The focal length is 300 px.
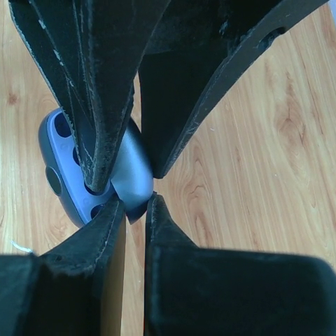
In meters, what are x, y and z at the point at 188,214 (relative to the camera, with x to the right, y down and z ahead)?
(0.029, 0.068, 0.446)

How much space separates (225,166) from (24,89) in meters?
0.323

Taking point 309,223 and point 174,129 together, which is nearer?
point 174,129

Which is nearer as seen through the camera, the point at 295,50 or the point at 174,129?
the point at 174,129

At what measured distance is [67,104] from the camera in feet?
0.375

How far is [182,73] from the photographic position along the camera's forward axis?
10.7 cm

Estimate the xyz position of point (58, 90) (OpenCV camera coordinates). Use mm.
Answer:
(-42, -30, 113)

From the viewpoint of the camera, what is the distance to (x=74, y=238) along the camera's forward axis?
87 mm

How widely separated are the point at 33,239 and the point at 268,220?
0.345 meters

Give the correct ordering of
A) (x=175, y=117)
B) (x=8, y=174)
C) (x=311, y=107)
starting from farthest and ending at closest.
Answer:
(x=311, y=107), (x=8, y=174), (x=175, y=117)

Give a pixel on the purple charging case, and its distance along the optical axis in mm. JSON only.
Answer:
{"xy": [58, 143], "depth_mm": 133}

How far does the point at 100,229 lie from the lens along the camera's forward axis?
0.095 meters

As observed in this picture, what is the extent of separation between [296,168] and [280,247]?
133 millimetres

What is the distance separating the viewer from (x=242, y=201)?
471 millimetres

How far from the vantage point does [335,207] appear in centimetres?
51.0

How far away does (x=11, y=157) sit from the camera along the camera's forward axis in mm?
399

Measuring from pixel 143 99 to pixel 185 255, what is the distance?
10.6cm

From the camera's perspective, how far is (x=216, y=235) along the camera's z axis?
45.0 centimetres
